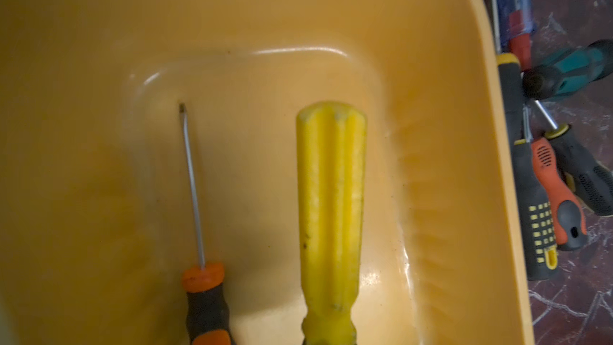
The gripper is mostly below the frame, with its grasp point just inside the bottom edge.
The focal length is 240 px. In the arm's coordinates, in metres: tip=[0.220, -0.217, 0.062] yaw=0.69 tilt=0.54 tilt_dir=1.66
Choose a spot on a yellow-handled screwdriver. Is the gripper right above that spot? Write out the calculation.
Yellow-handled screwdriver: pixel (330, 224)
Where the gripper would land: (301, 287)
Offset right in the picture ≈ -0.011 m, ignoring height (the point only appears right of the landing spot because of the viewpoint)
Offset up in the picture ≈ 0.045 m
Picture right, in the arm's axes = (cos(yaw), sin(yaw)) = (cos(0.69), sin(0.69)) = (0.771, 0.637)
Picture up, in the arm's axes = (-sin(yaw), cos(yaw)) = (-0.637, 0.771)
Move = offset right × picture right + offset up × picture up = -0.011 × (0.771, 0.637) + 0.045 × (-0.637, 0.771) = (-0.037, 0.028) m
New position = tip + move = (0.220, -0.217) + (-0.037, 0.028) = (0.183, -0.189) m
Distance to move = √((-0.037)² + 0.028²) = 0.046 m
Lined up (within 0.02 m)? 0.046 ≥ 0.02, so no
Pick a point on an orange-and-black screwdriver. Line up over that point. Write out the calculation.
Orange-and-black screwdriver: pixel (207, 317)
Where the gripper would land: (301, 287)
Offset right in the picture ≈ -0.047 m
Offset up in the picture ≈ -0.002 m
Picture right, in the arm's axes = (cos(yaw), sin(yaw)) = (cos(0.69), sin(0.69)) = (0.771, 0.637)
Picture up, in the arm's axes = (-sin(yaw), cos(yaw)) = (-0.637, 0.771)
Move = offset right × picture right + offset up × picture up = -0.047 × (0.771, 0.637) + (-0.002) × (-0.637, 0.771) = (-0.035, -0.031) m
New position = tip + move = (0.220, -0.217) + (-0.035, -0.031) = (0.185, -0.248) m
Distance to move = √((-0.035)² + (-0.031)²) = 0.047 m
Lined up before the move (within 0.02 m)? 0.047 ≥ 0.02, so no
